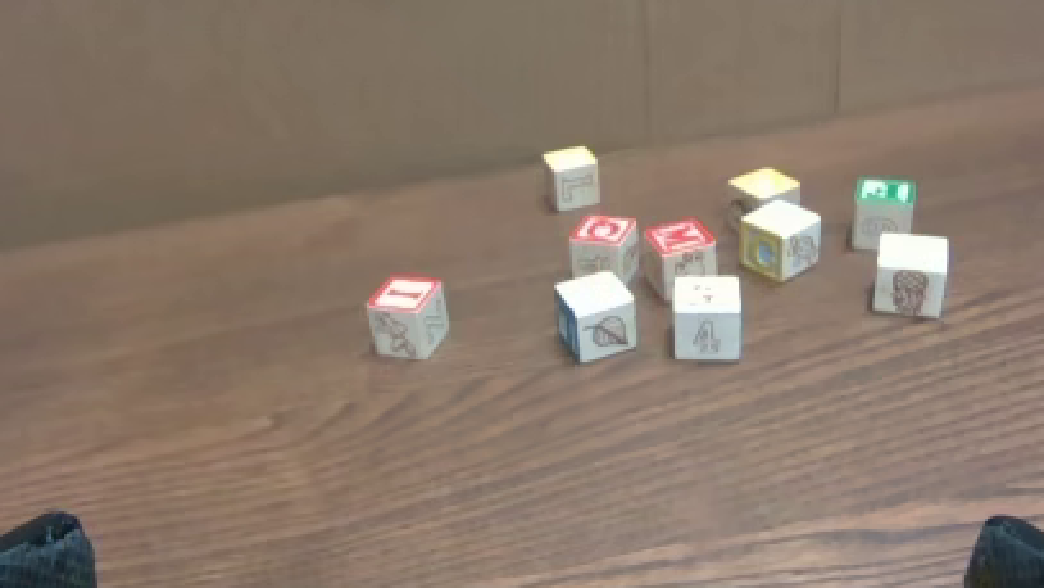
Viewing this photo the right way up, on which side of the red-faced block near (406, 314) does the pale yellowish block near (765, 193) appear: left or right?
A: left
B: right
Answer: B
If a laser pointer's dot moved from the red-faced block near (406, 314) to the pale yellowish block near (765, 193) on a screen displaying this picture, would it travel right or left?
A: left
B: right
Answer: B
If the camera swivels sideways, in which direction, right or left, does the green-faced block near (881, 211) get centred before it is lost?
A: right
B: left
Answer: A
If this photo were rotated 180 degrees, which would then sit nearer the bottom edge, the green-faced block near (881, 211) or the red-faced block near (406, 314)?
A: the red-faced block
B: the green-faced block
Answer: B
